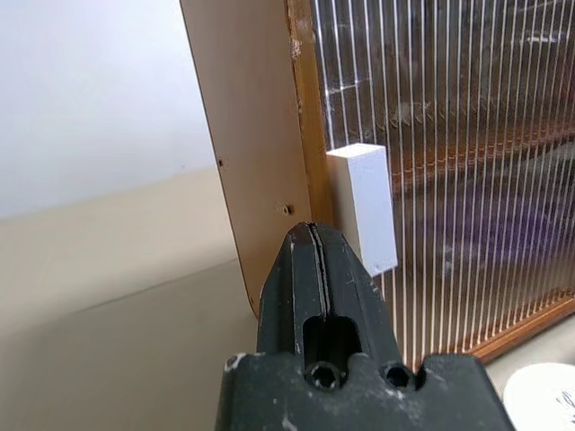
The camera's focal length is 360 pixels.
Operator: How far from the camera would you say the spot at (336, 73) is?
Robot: ~13.4 cm.
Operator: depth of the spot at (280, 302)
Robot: ~7.0 cm.
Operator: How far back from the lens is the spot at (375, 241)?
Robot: ~14.6 cm.
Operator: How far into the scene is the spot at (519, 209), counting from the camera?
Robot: ~20.8 cm.
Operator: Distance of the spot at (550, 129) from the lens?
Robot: ~19.7 cm.
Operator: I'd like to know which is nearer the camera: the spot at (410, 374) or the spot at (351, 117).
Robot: The spot at (410, 374).
